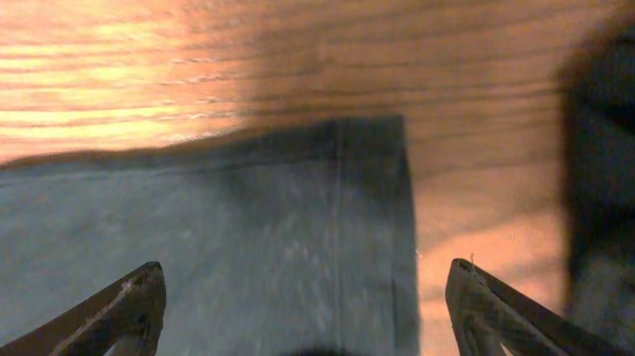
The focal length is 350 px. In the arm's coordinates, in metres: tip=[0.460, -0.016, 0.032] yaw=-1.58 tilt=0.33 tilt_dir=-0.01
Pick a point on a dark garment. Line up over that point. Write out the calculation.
Dark garment: at (269, 217)
Where the gripper would land: (303, 239)
Error right in the image ≈ -0.013 m
Error up in the image ≈ 0.009 m
Image right, in the arm's axes = (cos(yaw), sin(yaw)) = (cos(-1.58), sin(-1.58)) = (-0.009, -1.000)
Image up, in the arm's axes = (-sin(yaw), cos(yaw)) = (1.000, -0.009)
Move = error right × image right + error up × image up = -0.013 × (-0.009, -1.000) + 0.009 × (1.000, -0.009) = (0.009, 0.013) m
Goal = tip + move = (0.460, -0.016) + (0.009, 0.013) = (0.469, -0.003) m
Distance to move = √(0.009² + 0.013²) = 0.016 m
Lined up before the move (within 0.02 m)? 0.016 < 0.02, so yes
